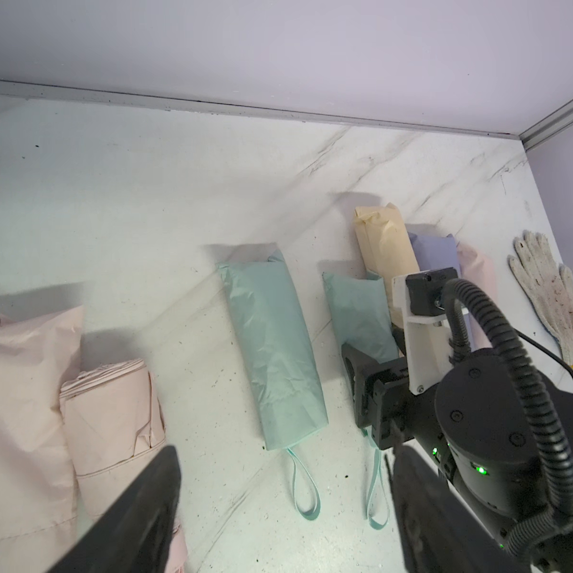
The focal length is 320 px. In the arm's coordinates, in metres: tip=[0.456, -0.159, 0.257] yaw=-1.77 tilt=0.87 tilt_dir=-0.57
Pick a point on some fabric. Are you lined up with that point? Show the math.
Fabric: pixel (384, 241)
Spot straight below the gripper: (195, 419)
Offset right in the picture ≈ 0.195 m
Offset up in the picture ≈ 0.181 m
Picture right, in the arm's axes = (cos(yaw), sin(yaw)) = (cos(-1.77), sin(-1.77)) = (-0.198, -0.980)
Picture up, in the arm's axes = (-sin(yaw), cos(yaw)) = (0.980, -0.198)
Move = offset right · picture right + offset up · picture up = 0.195 · (-0.198, -0.980) + 0.181 · (0.980, -0.198) = (0.139, -0.227) m
New position = tip + move = (0.456, -0.159) + (0.139, -0.227) = (0.595, -0.386) m
Distance to move = √(0.139² + (-0.227)²) = 0.266 m
Lined up (within 0.02 m)? 0.266 ≥ 0.02, so no
